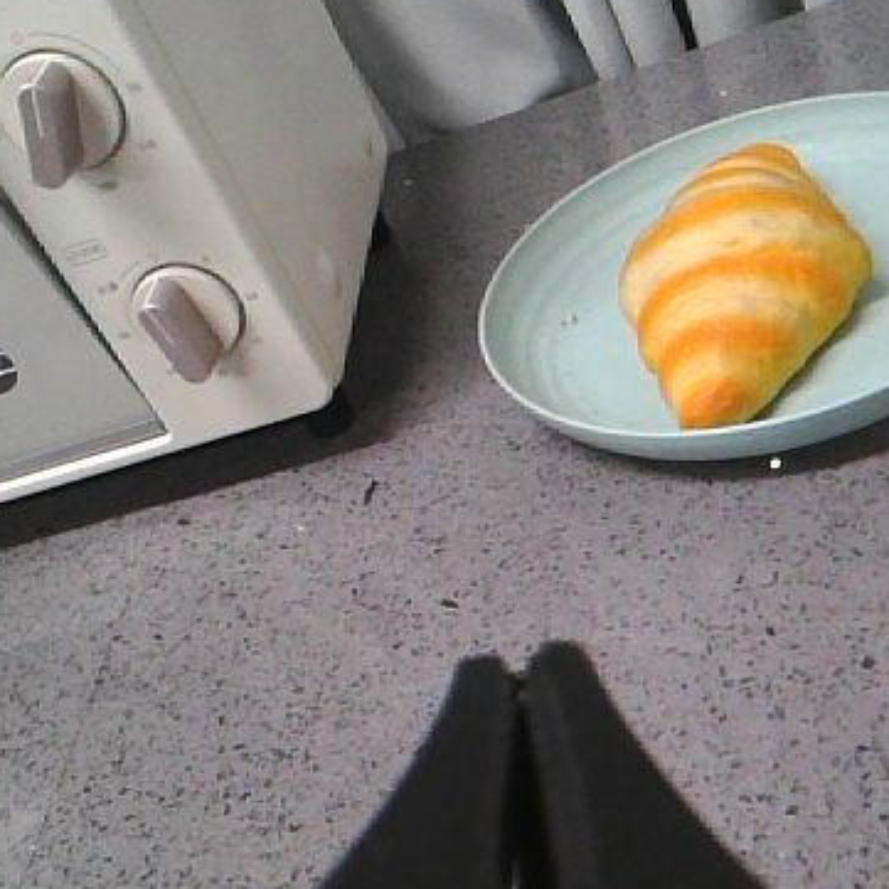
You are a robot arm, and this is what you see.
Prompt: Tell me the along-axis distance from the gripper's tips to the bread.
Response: about 26.5cm

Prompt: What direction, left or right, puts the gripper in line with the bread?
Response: right

